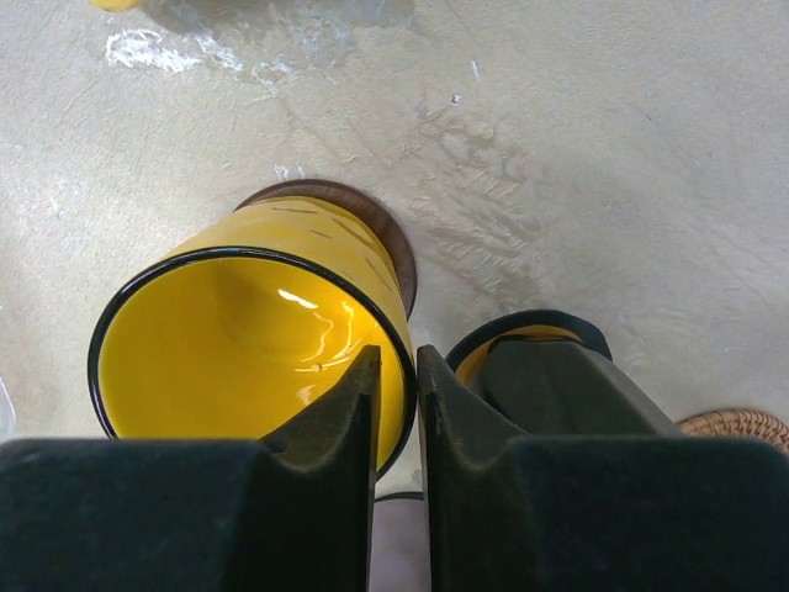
Prompt: How far must the jaws travel forward to reach the level of the yellow cup at (x=231, y=333)?
Response: 3.2 centimeters

Prompt: Project the fingertip-to-dark brown coaster at (x=338, y=194) vector onto the approach axis: how long is it?
Response: 7.8 centimeters

Prompt: Operator question: is the yellow cup at (x=231, y=333) on the right of the gripper? True or false?
Response: false

Prompt: How far do the fingertips need to slide left or right to match up with the dark brown coaster at (x=338, y=194)?
Response: left by 2.5 centimeters

